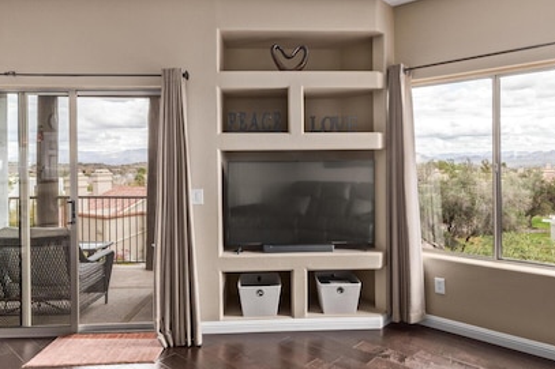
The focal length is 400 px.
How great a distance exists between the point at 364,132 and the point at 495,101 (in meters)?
1.07

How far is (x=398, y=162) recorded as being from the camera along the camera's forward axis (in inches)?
133

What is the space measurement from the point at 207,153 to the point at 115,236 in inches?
42.9

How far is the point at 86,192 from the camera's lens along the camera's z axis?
346cm

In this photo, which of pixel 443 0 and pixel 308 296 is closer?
pixel 443 0

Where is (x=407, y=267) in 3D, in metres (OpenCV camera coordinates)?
(1.10, 0.69, 3.40)

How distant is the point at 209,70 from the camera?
3301 mm

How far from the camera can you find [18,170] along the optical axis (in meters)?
3.42

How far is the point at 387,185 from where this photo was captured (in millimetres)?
3449

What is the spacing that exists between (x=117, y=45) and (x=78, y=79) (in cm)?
42

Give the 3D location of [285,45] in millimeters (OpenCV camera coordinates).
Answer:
(83, -1301, 3657)

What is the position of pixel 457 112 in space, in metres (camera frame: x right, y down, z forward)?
(1.55, -0.62, 3.34)

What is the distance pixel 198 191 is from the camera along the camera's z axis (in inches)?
133

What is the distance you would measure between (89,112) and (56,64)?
1.46 feet

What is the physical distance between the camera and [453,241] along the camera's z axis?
136 inches

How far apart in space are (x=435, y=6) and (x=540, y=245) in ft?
6.87

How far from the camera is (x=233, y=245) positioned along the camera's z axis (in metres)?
3.53

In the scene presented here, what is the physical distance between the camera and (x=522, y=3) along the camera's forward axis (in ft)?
9.21

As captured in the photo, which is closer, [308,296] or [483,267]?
[483,267]

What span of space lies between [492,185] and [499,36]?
3.86 feet
